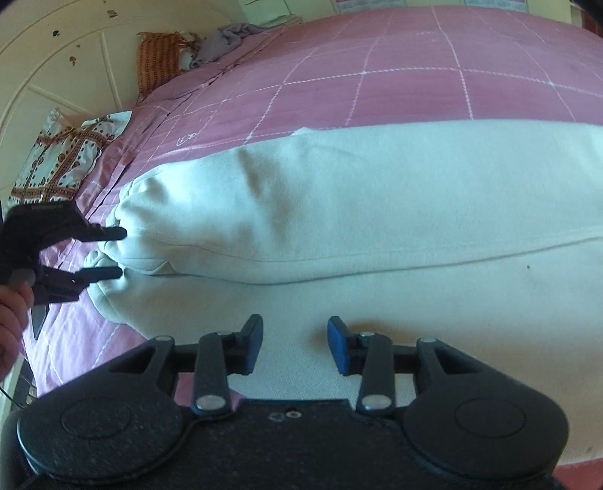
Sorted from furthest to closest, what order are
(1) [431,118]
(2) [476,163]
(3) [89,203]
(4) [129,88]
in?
1. (4) [129,88]
2. (3) [89,203]
3. (1) [431,118]
4. (2) [476,163]

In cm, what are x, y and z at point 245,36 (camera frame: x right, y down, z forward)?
(-22.8, -98.2, 95.6)

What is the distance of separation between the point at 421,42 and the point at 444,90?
0.840 feet

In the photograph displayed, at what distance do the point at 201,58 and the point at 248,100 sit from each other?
2.410ft

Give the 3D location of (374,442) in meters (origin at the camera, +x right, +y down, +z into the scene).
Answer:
(0.016, 0.037, 0.046)

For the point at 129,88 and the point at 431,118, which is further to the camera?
the point at 129,88

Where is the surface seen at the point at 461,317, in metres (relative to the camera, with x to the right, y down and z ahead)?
(0.100, 0.037, 0.145)

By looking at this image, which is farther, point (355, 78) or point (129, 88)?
point (129, 88)

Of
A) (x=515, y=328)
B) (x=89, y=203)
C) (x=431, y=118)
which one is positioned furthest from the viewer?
(x=89, y=203)

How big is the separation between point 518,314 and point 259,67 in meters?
0.75

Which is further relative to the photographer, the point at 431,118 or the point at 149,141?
the point at 149,141

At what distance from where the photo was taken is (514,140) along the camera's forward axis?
0.16 meters

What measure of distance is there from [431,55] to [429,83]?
12.9 centimetres

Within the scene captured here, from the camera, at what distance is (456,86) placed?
11.48 inches

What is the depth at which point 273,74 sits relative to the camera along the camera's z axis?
52.7cm

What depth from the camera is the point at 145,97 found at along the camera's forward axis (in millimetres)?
838

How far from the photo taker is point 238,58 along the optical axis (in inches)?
31.59

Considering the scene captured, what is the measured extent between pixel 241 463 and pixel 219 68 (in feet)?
3.33

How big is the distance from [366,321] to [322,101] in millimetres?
344

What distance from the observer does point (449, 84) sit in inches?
11.76

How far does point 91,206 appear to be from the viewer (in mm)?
534

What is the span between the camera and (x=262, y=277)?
187 mm

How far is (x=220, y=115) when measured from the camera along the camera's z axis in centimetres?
50.0
